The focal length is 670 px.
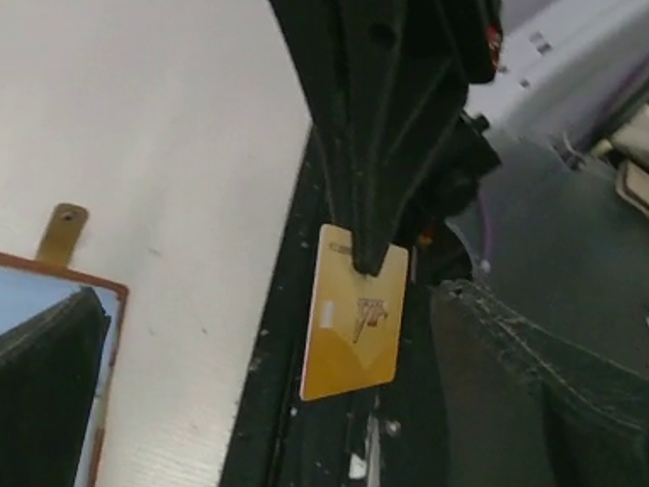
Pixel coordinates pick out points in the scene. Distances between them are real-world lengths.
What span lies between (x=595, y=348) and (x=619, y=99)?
309 mm

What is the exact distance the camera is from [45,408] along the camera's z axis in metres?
0.102

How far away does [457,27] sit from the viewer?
0.220m

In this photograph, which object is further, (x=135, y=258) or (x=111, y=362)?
(x=135, y=258)

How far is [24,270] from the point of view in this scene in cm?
40.7

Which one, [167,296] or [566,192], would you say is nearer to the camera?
[167,296]

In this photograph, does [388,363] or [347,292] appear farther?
[388,363]

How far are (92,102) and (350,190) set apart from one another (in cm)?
37.1

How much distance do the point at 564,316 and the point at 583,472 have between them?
2.013 ft

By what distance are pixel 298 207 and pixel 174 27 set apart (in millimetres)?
225

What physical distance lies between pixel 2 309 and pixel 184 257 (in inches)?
5.26

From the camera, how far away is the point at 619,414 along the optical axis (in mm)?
75

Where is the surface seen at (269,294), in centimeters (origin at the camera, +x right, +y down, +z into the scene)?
(-4.1, 3.8, 49.6)

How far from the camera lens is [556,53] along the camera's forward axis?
44.5 centimetres

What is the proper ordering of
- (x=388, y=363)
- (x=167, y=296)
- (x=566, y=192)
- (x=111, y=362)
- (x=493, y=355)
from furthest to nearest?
1. (x=566, y=192)
2. (x=167, y=296)
3. (x=111, y=362)
4. (x=388, y=363)
5. (x=493, y=355)

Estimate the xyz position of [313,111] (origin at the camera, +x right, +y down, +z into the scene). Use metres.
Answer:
(-0.004, -0.044, 0.217)

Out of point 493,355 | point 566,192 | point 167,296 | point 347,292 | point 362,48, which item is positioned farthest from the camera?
point 566,192

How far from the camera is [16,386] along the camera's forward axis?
0.304ft

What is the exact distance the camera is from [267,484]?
0.413m

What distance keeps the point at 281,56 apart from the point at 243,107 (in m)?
0.107

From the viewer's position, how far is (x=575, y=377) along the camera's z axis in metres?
0.091

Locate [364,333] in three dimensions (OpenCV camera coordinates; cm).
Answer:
(1.4, 3.1, 23.5)

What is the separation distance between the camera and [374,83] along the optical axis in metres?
0.204
